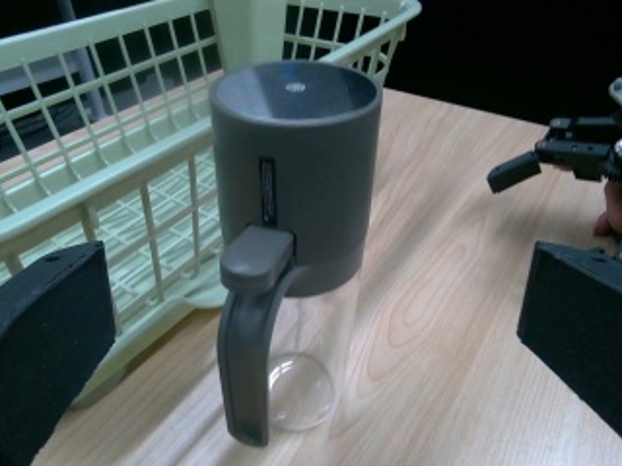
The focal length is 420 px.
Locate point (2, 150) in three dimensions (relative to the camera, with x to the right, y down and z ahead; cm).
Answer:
(-133.4, -35.9, 170.3)

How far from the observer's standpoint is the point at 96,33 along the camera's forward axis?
1.128ft

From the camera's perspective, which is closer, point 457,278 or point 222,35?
point 457,278

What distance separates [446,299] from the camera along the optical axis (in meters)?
0.320

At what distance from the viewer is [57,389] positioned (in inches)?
2.70

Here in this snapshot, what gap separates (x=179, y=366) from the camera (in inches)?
10.50

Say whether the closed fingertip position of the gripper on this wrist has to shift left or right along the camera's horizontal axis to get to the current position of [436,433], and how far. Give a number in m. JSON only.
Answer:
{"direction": "right", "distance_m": 0.071}

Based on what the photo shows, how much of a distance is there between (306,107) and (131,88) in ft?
7.959

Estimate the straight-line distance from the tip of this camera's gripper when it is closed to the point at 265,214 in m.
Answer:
0.031

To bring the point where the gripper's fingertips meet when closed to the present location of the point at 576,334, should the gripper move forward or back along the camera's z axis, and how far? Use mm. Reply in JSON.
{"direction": "back", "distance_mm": 32}

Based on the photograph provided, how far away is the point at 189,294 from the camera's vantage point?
26.1cm

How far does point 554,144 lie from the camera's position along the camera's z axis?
0.352 metres

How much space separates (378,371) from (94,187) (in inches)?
7.94

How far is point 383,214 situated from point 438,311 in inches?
4.54

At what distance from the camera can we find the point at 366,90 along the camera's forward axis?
14.0cm

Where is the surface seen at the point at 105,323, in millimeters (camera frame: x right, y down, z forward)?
(-43, 19, 85)

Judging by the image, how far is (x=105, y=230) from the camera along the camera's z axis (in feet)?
1.094

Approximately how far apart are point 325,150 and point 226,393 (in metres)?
0.098

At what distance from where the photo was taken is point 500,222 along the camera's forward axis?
39.3cm

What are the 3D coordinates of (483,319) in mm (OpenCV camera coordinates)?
(120, 61, 308)

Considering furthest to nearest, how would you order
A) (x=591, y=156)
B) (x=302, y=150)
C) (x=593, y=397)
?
(x=591, y=156)
(x=302, y=150)
(x=593, y=397)

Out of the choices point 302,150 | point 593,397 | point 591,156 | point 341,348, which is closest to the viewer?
point 593,397

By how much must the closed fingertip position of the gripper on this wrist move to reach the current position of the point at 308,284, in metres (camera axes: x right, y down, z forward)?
(0.000, 0.011, 0.043)

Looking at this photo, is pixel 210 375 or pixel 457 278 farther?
pixel 457 278

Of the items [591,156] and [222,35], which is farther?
[222,35]

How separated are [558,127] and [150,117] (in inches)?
14.47

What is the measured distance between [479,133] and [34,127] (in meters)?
2.063
